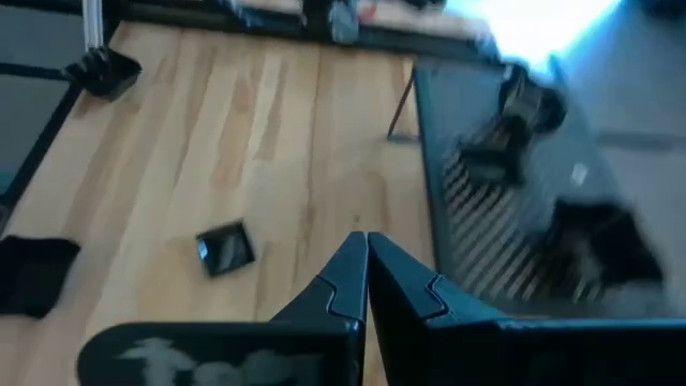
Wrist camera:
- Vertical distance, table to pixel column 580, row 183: 15 centimeters.
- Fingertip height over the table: 35 centimeters.
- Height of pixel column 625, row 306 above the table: 16 centimeters.
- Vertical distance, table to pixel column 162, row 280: 0 centimeters.
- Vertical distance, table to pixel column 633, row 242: 19 centimeters.
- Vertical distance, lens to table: 45 centimeters.
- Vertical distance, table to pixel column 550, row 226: 15 centimeters.
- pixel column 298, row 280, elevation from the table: 0 centimeters.
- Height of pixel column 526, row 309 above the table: 15 centimeters.
